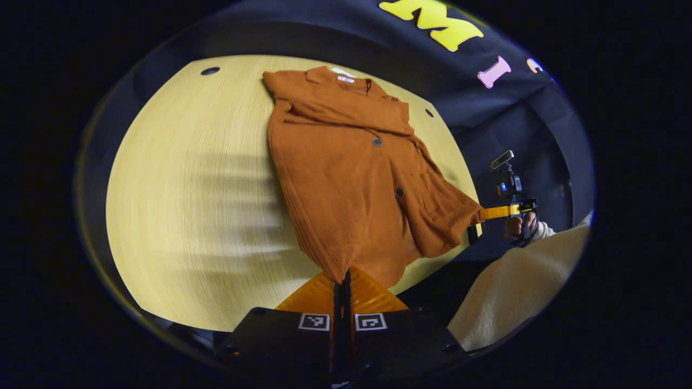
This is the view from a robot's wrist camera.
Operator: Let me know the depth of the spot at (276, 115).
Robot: Maybe 25.5 centimeters.
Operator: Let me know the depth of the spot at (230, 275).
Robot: Maybe 17.1 centimeters.
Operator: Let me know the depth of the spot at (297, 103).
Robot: Maybe 27.3 centimeters.
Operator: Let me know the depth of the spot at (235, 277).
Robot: Maybe 17.4 centimeters.
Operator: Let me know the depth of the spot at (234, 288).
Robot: Maybe 16.7 centimeters.
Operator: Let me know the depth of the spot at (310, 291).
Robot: Maybe 9.0 centimeters.
